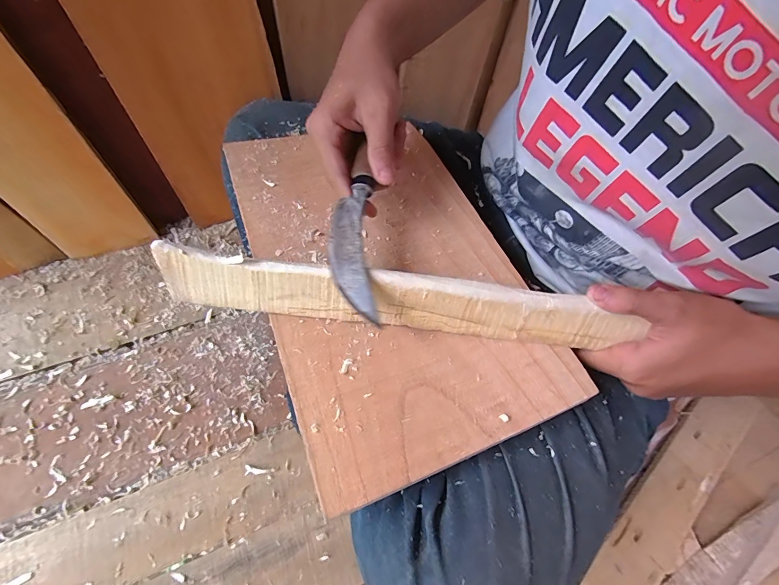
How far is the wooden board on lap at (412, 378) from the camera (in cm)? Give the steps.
Edge pixels: (293, 136), (390, 494)
Actual span ≈ 30.6 cm
Span in the image = √((390 − 293)² + (494 − 136)²) = 371 px
Focal length ≈ 370 px
Depth = focal length × actual span / span in the image = 370 × 30.6 / 371 = 30.5 cm
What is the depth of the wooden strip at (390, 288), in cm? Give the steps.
Edge pixels: (156, 265), (650, 328)
Actual span ≈ 35.1 cm
Span in the image = √((650 − 156)² + (328 − 265)²) = 498 px
Depth = focal length × actual span / span in the image = 370 × 35.1 / 498 = 26.1 cm
